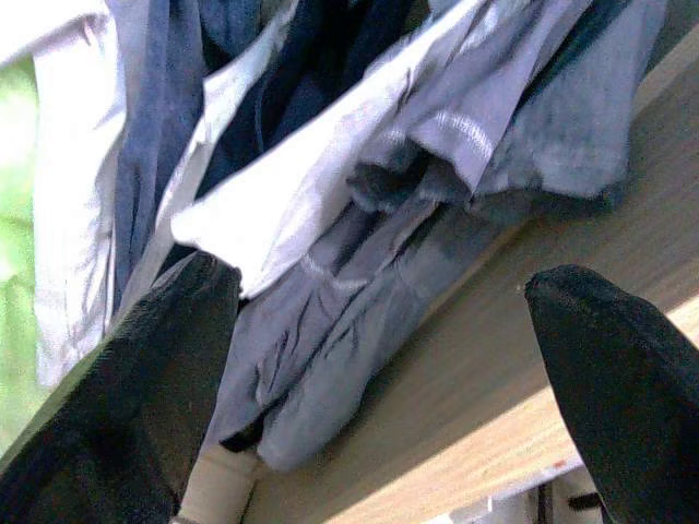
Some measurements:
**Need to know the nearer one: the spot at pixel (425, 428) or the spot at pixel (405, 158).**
the spot at pixel (405, 158)

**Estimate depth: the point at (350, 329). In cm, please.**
approximately 40.3 cm

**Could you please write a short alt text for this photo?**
White, grey and dark blue clothes hang in a row beside a wooden panel, seen between two dark gripper fingers.

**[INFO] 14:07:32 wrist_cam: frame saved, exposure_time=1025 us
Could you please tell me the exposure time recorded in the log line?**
1025 us

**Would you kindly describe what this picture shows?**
The picture is a tilted view of several garments in white, grey and dark blue hanging next to a wooden surface, with two dark gripper fingers at the lower left and right and something bright green at the left edge.

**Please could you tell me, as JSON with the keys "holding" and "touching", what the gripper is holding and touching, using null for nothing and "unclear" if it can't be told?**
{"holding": null, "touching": "unclear"}

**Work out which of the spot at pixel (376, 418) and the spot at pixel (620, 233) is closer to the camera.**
the spot at pixel (620, 233)

